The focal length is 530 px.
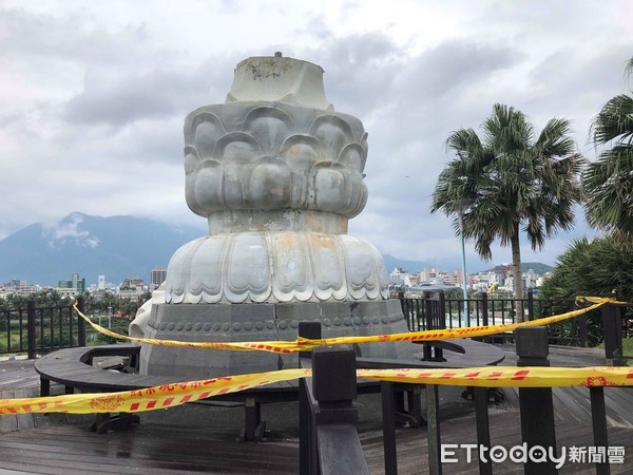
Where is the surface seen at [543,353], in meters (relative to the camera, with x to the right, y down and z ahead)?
(0.82, 0.41, 1.89)

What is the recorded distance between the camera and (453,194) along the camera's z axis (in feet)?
50.3

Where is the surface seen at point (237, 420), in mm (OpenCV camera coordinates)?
(-757, 1762, 5070)

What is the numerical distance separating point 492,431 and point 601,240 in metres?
10.9

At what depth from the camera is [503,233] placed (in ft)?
47.9

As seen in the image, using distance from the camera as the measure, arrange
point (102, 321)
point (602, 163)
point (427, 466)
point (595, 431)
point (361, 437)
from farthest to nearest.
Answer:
point (102, 321), point (602, 163), point (361, 437), point (427, 466), point (595, 431)

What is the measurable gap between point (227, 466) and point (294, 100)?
4091 millimetres

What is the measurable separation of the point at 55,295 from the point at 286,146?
111ft

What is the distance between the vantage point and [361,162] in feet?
22.0

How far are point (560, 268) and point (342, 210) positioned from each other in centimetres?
1057

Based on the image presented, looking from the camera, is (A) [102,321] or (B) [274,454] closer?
(B) [274,454]

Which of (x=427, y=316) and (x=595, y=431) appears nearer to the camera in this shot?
(x=595, y=431)

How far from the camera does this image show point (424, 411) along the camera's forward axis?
5.33m

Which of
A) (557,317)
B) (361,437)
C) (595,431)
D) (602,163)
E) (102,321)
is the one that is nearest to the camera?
(595,431)

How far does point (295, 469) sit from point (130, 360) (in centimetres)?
415

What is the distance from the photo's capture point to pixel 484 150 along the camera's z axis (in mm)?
15188

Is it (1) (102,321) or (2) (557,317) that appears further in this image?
(1) (102,321)

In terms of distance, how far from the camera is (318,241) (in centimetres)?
586

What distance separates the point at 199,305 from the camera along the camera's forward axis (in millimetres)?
5574

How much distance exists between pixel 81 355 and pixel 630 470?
5642 millimetres

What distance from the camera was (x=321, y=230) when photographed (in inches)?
247

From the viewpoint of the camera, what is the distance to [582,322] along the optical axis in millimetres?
10008

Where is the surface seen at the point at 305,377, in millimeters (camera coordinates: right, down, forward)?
(-48, 608, 2289)
